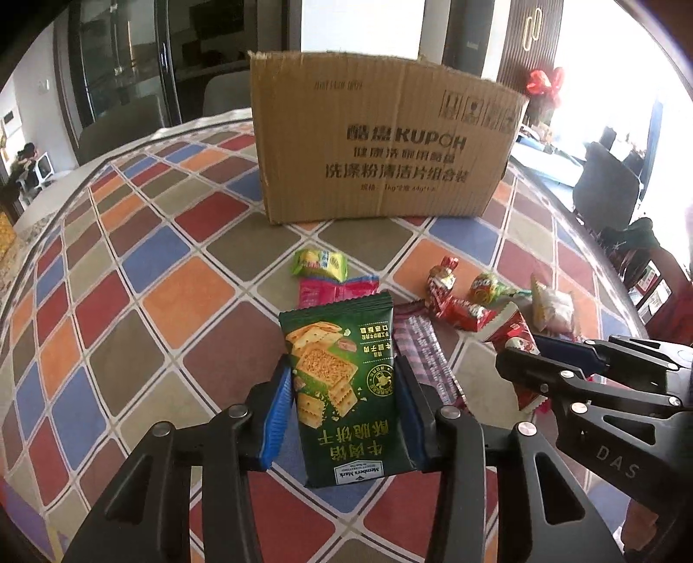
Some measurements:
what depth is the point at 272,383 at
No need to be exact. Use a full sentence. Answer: From the viewpoint of this photo, the point at 272,383 is 0.09 m away.
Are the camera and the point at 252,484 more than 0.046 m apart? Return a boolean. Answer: True
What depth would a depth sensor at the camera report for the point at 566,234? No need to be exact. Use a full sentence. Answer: The picture puts the point at 566,234 at a depth of 0.28 m.
